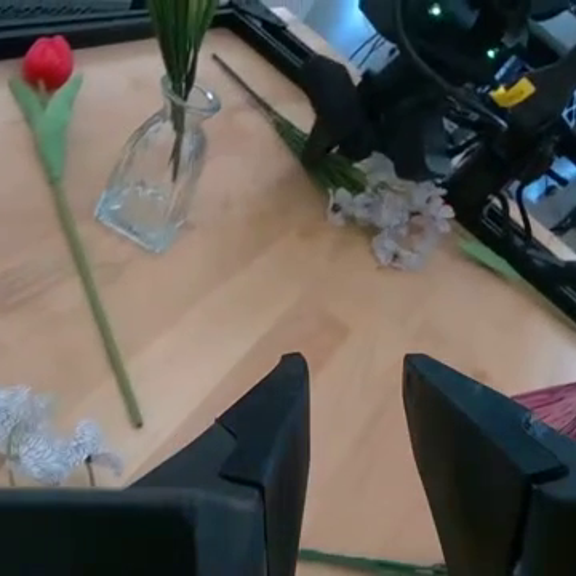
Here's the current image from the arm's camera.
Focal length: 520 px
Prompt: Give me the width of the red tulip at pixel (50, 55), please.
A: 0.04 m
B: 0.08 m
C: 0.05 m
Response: A

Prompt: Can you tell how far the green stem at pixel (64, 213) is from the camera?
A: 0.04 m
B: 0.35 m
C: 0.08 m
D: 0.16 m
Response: B

